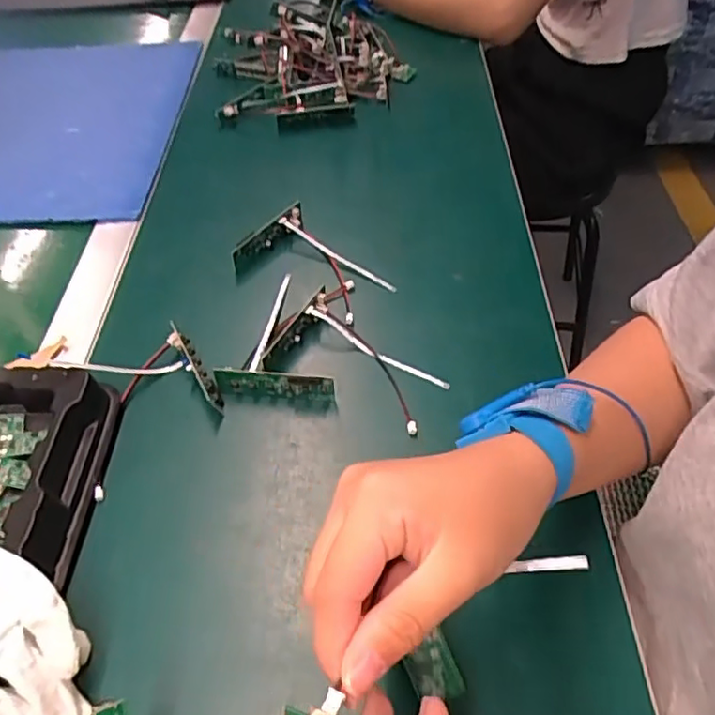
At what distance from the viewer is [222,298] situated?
0.51m

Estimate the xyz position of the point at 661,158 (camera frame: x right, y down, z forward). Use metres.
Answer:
(0.823, -0.541, 1.651)

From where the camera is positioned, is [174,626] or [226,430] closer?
[174,626]

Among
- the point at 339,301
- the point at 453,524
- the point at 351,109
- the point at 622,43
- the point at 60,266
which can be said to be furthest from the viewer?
the point at 60,266

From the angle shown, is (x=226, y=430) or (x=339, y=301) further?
(x=339, y=301)

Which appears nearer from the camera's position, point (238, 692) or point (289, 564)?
point (238, 692)

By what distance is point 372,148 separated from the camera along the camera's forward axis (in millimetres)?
618

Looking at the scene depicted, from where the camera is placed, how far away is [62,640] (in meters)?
0.29

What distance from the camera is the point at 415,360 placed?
1.426 ft

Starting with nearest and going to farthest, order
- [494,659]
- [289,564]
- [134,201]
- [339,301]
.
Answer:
1. [494,659]
2. [289,564]
3. [339,301]
4. [134,201]

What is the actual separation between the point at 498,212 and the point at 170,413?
0.33m

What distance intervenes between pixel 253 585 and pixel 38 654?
0.11 m

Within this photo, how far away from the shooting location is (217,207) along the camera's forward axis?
564 mm

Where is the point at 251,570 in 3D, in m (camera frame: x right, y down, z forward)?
(-0.060, 0.122, 0.349)

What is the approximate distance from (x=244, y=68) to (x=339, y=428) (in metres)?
0.51

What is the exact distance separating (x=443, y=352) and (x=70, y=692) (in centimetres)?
29.4

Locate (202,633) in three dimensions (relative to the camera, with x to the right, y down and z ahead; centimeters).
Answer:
(-8.3, 14.8, 32.7)

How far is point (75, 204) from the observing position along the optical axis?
0.57 metres

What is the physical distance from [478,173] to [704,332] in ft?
1.10

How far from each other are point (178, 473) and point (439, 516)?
0.22 meters

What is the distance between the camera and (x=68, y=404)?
38.0cm

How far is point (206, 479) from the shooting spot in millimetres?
380

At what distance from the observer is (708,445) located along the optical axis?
0.905ft
